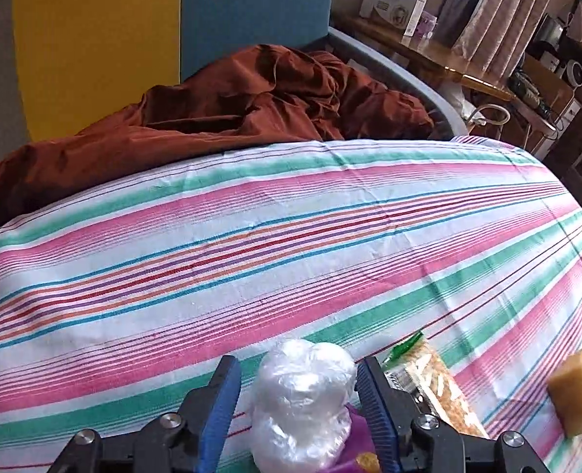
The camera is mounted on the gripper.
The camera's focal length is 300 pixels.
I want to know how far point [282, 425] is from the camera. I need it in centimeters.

9.5

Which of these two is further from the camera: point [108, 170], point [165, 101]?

point [165, 101]

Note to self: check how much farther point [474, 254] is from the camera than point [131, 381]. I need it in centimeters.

10.3

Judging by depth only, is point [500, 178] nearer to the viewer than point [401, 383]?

no

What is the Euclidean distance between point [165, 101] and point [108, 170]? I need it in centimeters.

18.1

